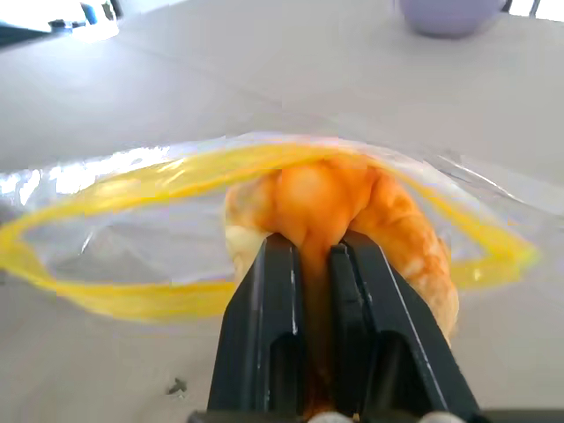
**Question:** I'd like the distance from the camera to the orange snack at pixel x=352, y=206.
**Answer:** about 0.090 metres

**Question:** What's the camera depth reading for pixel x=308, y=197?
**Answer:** about 0.081 metres

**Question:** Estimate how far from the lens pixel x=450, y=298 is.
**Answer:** about 0.094 metres

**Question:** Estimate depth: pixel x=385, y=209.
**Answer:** about 0.096 metres

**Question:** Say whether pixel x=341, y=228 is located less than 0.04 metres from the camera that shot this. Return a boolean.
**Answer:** false

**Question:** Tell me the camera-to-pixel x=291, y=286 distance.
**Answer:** about 0.066 metres

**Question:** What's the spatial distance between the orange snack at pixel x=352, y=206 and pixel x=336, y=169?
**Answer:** about 0.011 metres

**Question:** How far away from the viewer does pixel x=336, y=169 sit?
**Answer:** about 0.090 metres

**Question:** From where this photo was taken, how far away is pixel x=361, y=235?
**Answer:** about 0.086 metres

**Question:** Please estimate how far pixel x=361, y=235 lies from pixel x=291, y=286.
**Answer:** about 0.028 metres

